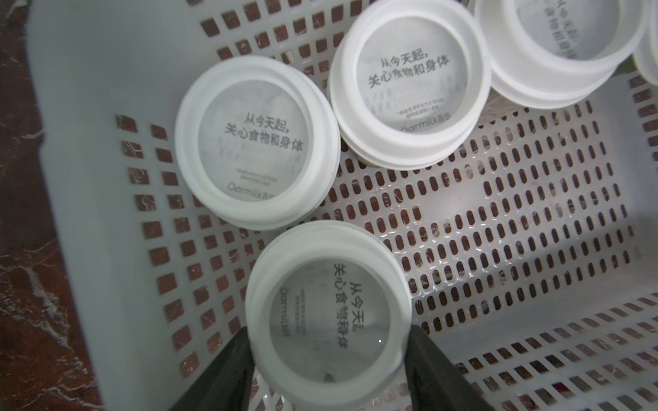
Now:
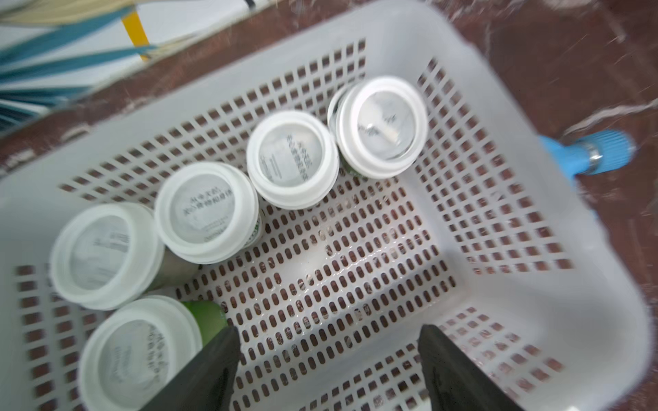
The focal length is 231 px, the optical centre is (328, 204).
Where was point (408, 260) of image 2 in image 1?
[588, 218]
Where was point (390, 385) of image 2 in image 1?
[592, 367]
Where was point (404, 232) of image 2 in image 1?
[589, 182]
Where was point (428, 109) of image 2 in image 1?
out of view
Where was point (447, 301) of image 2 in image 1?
[628, 274]
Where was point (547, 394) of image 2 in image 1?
out of view
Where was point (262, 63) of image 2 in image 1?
out of view
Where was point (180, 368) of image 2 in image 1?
[377, 320]
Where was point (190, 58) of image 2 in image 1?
out of view
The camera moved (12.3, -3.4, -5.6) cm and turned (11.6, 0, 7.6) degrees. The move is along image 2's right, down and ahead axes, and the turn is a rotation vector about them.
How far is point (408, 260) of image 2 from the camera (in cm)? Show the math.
Match in image 1: (588, 218)
Lens distortion: small
With the camera's turn undone = (588, 218) rotated by (-11.6, 0, -7.6) degrees = (595, 230)
Disparity in x = 595 - 408 = 187 px
Pixels from centre = 595 - 328 = 267 px
Depth = (focal length × move right - pixels from centre × move ahead) / disparity = (231 × 12.3 - 267 × (-5.6)) / 187 = (2841.3 - (-1495.2)) / 187 = 4336.5 / 187 = 23.2 cm
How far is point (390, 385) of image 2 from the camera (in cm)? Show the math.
Match in image 1: (592, 367)
Lens distortion: small, but non-square pixels can throw off triangulation
Depth by eye ≈ 17.4 cm
